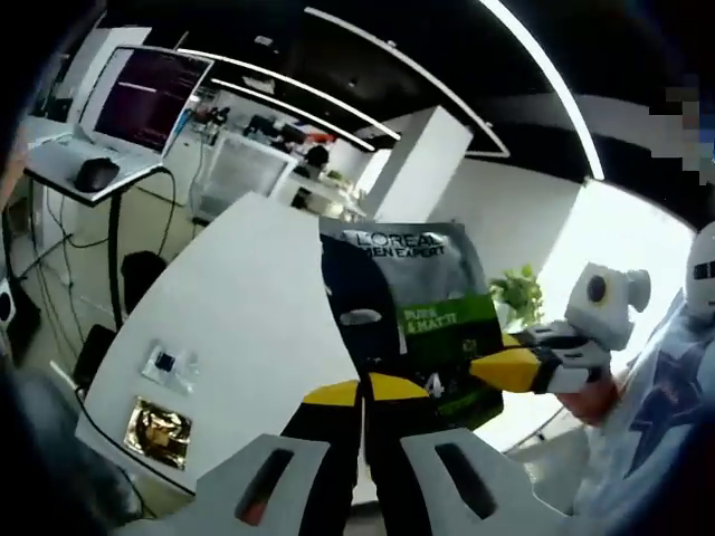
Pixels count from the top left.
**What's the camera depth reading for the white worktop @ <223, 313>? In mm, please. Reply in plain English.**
It's about 309 millimetres away.

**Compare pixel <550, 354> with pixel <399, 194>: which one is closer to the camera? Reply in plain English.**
It looks like pixel <550, 354> is nearer.

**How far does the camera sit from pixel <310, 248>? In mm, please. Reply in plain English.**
About 745 millimetres.

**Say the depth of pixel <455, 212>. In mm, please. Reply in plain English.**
3638 millimetres, roughly.

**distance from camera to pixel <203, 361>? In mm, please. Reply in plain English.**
221 millimetres.

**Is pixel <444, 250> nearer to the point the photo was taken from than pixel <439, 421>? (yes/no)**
No.

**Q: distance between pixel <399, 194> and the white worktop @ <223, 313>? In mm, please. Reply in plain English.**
I get 2949 millimetres.

